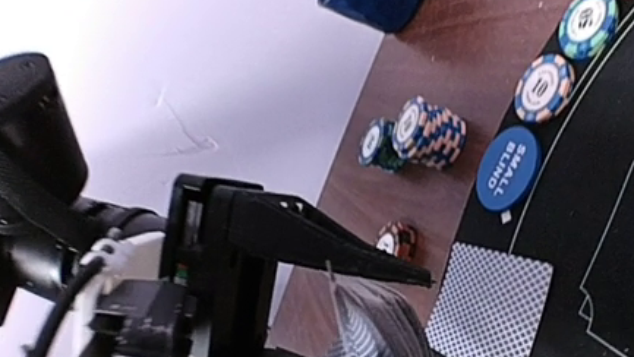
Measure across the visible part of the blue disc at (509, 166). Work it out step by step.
Physical span ≈ 4.9 cm
Endpoints: (488, 210), (528, 130)
Apparent span = √((528 - 488)² + (210 - 130)²) = 89 px
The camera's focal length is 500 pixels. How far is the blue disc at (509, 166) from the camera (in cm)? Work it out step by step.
Depth = focal length · physical span / apparent span = 500 · 4.9 / 89 = 27.5 cm
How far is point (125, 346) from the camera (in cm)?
10.2
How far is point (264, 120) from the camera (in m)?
0.577
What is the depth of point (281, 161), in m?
0.600
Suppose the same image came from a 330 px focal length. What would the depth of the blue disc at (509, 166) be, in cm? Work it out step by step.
Depth = focal length · physical span / apparent span = 330 · 4.9 / 89 = 18.2 cm
